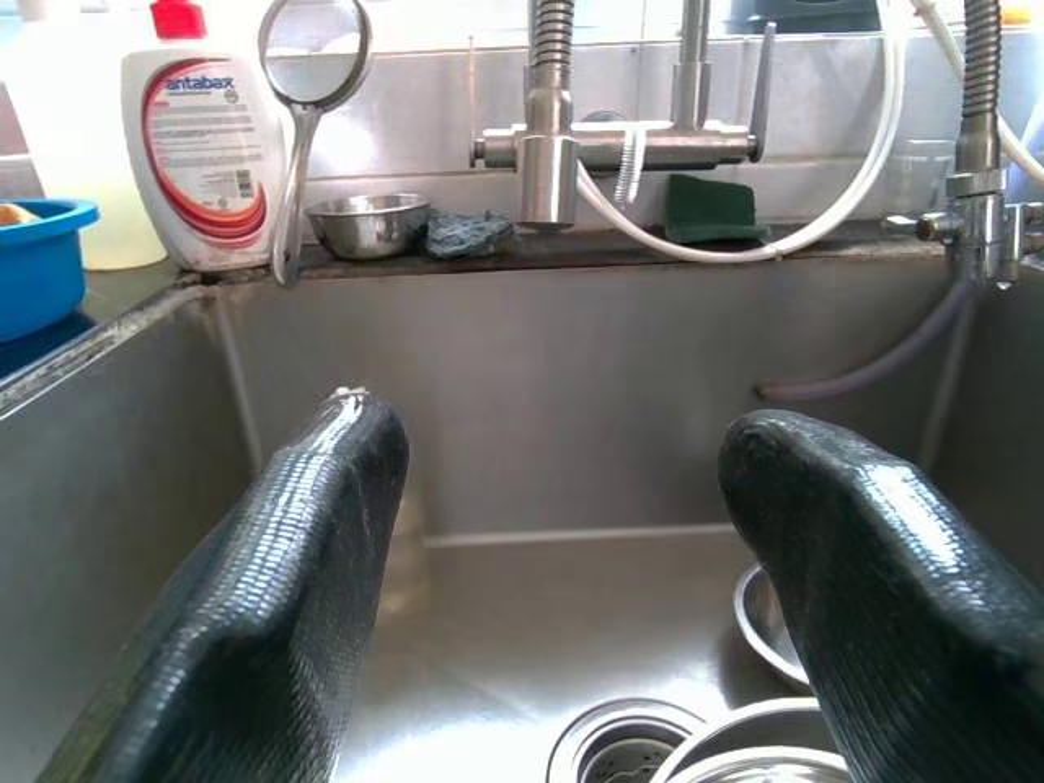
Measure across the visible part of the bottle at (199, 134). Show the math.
True span ≈ 9.2 cm
Edge pixels: (127, 144), (281, 123)
Apparent span = √((281 - 127)² + (144 - 123)²) = 155 px
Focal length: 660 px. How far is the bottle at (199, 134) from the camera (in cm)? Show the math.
Distance from the camera = focal length × true span / apparent span = 660 × 9.2 / 155 = 39.2 cm
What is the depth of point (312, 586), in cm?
6.1
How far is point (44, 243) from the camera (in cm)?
30.6
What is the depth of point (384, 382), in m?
0.460
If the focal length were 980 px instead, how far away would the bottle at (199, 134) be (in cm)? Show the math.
Distance from the camera = focal length × true span / apparent span = 980 × 9.2 / 155 = 58.2 cm
